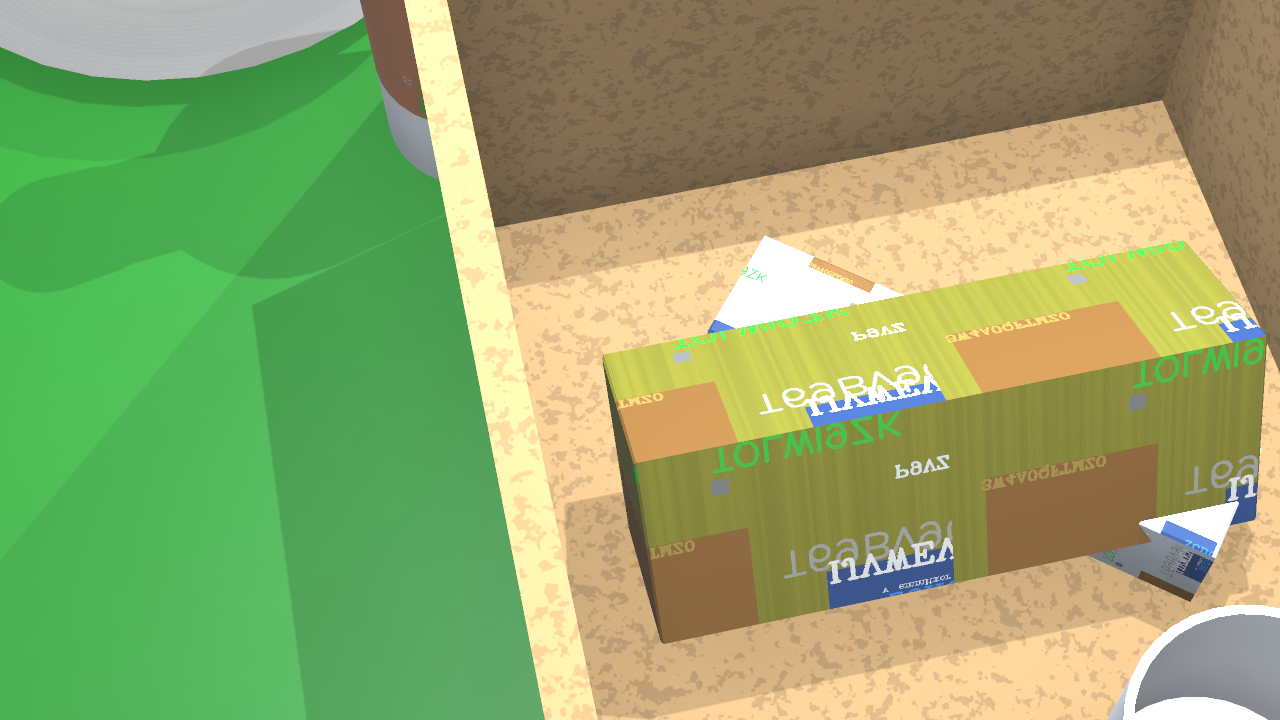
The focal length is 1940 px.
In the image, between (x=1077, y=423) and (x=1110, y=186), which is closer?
(x=1077, y=423)

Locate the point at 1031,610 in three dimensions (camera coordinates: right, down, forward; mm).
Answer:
(135, 86, 668)

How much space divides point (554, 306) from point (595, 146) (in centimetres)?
6.3

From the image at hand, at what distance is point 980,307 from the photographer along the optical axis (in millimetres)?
644

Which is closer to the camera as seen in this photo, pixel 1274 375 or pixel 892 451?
pixel 892 451

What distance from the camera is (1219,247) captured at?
739 mm

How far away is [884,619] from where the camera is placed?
0.67 m

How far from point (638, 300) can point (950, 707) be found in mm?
193

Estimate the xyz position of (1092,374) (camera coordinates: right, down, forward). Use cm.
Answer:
(14.1, 0.5, 60.6)

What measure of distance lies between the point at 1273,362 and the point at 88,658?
43.8 centimetres

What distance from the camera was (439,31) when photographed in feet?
1.93

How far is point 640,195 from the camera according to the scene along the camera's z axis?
75.4 centimetres

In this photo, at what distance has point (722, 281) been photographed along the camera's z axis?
73.7cm

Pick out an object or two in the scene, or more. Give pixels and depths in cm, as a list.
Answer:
- box (933, 436): 60.8 cm

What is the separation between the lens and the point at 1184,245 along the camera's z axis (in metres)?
0.66

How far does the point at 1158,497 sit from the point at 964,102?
18.6 cm

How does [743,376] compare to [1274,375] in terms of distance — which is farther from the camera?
[1274,375]

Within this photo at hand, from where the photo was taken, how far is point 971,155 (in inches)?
30.03
